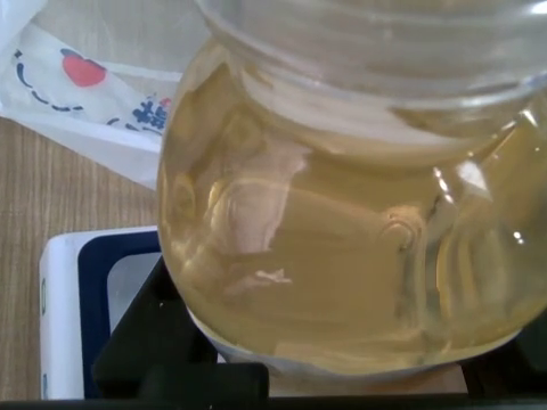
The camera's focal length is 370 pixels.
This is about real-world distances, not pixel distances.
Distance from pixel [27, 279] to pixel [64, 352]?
75mm
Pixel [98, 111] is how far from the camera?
266mm
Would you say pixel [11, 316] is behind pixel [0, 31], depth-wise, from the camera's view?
yes
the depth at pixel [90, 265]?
186mm
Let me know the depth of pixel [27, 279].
222mm
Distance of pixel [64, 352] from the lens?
170mm
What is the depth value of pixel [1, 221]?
226mm
